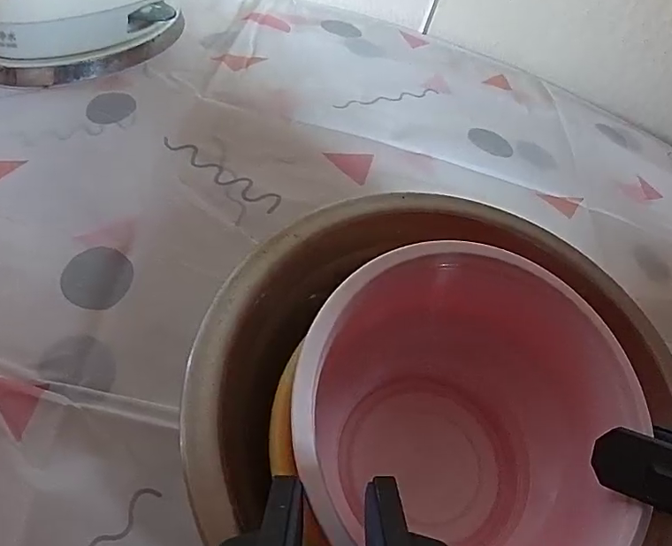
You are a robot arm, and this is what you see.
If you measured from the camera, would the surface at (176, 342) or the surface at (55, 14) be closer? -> surface at (176, 342)
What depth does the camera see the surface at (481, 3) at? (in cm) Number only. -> 40.4
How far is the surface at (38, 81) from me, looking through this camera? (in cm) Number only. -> 27.9
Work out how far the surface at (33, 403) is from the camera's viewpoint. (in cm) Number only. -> 16.5
